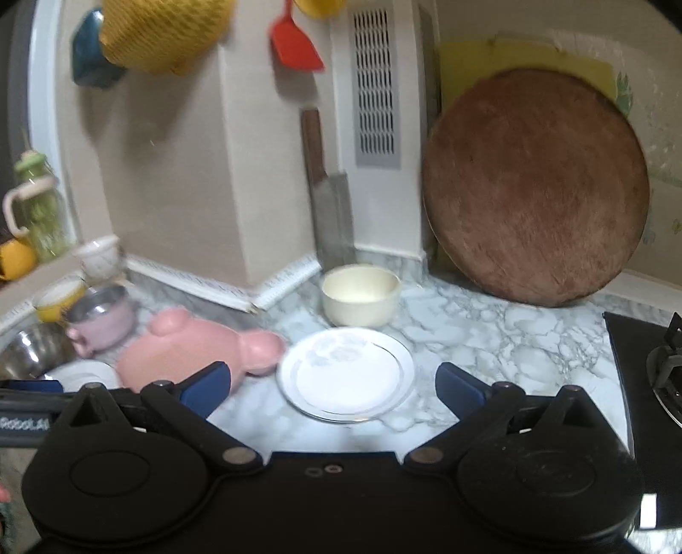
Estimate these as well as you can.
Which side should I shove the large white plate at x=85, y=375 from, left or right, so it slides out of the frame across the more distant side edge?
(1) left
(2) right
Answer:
(1)
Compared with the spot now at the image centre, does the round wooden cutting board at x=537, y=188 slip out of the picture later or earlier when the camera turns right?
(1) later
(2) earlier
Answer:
(1)
